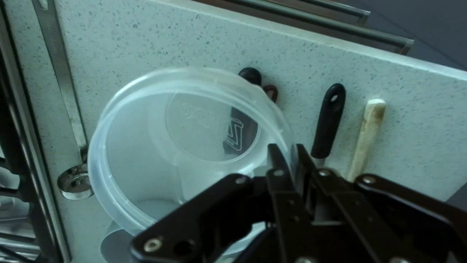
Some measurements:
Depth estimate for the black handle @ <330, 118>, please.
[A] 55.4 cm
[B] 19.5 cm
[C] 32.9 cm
C
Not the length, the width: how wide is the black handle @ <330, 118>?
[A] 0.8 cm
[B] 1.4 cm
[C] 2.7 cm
C
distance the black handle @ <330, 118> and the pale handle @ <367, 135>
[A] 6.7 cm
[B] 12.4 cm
A
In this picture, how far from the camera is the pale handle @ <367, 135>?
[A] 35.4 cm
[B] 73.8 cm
A
